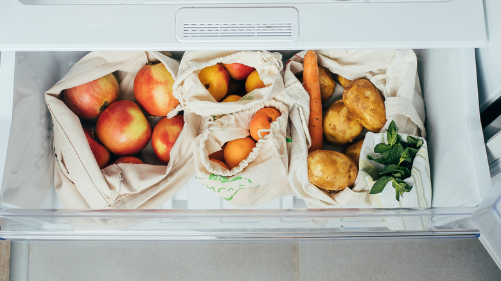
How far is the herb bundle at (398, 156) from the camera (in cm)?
64.5
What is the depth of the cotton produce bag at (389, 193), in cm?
65.7
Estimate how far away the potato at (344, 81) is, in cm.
79.0
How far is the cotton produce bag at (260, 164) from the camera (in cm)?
69.8
